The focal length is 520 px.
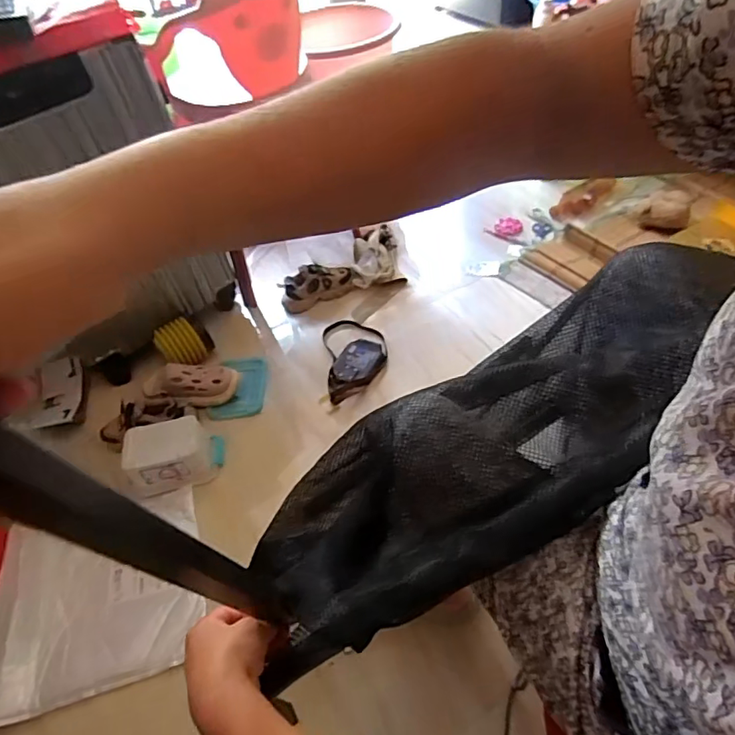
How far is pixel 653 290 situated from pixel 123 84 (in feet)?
3.245

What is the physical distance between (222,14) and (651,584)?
1.085 meters

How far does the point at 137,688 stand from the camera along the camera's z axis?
2.796 ft

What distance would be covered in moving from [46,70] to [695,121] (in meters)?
1.054

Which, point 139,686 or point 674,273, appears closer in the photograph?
point 674,273

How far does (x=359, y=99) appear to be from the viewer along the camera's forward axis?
0.225 metres

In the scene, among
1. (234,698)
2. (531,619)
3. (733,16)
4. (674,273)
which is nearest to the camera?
(733,16)

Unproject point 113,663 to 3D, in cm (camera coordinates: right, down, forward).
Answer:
(-42.0, 49.5, 86.4)

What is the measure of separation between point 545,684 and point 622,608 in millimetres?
103

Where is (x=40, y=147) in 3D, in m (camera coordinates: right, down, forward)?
(-0.575, -0.386, 0.967)

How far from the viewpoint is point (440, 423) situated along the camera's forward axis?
51.0cm

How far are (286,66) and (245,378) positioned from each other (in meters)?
0.692

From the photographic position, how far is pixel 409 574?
42.0 cm

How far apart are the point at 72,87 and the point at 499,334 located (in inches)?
41.28

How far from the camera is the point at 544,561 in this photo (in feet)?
1.446

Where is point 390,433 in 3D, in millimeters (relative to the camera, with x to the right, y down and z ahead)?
(24, 67, 517)

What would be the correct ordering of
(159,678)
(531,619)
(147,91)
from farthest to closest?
1. (147,91)
2. (159,678)
3. (531,619)

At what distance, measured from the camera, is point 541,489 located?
0.458 metres

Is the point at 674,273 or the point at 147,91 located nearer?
the point at 674,273

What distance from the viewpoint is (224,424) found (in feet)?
3.862

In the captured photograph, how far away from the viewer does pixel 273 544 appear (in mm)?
724

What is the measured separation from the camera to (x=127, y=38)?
0.968 m

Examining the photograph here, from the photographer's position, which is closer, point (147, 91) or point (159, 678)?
point (159, 678)
